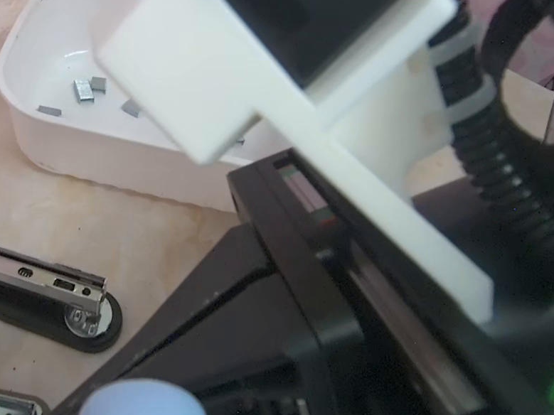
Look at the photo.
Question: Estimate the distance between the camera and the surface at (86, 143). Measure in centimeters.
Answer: 29.0 cm

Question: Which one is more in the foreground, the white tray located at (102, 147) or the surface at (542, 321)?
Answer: the surface at (542, 321)

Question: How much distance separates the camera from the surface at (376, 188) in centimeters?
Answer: 9.6 cm

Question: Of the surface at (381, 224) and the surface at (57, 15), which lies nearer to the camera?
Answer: the surface at (381, 224)

